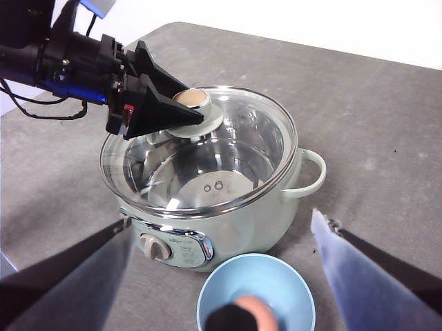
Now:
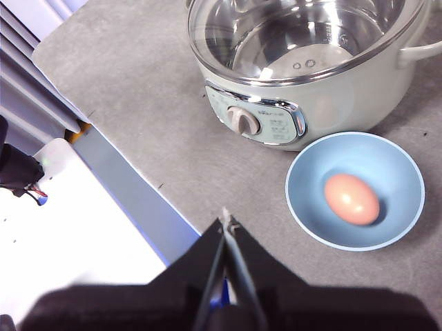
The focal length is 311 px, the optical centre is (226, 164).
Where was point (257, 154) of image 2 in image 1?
[172, 273]
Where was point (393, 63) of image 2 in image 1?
[278, 199]
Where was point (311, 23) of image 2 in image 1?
[217, 155]
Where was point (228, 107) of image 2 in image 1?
[141, 234]
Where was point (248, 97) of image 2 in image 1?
[160, 226]
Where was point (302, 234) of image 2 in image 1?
out of view
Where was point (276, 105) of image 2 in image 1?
[186, 234]
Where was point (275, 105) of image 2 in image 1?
[185, 235]
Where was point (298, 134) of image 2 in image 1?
[207, 258]
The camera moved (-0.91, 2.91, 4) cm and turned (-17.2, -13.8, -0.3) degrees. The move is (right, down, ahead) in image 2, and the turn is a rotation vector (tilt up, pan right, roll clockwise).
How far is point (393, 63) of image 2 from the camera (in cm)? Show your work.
Match in image 1: (278, 199)
Lens distortion: small
Without the rotation = (278, 199) rotated by (17.2, 13.8, 0.3) degrees = (362, 104)
Disparity in y = 104 - 63 = 41 px
Pixels from centre = 104 - 164 = -60 px
Depth = (focal length * move down - pixels from centre * move ahead) / disparity = (311 * 2.91 - (-60) * 4) / 41 = (905.01 - (-240)) / 41 = 1145.01 / 41 = 27.9 cm
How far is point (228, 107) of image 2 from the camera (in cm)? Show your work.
Match in image 1: (141, 234)
Lens distortion: small
Without the rotation = (141, 234) rotated by (17.2, 13.8, 0.3) degrees = (219, 138)
Disparity in y = 138 - 107 = 31 px
Pixels from centre = 138 - 164 = -26 px
Depth = (focal length * move down - pixels from centre * move ahead) / disparity = (311 * 2.91 - (-26) * 4) / 31 = (905.01 - (-104)) / 31 = 1009.01 / 31 = 32.5 cm
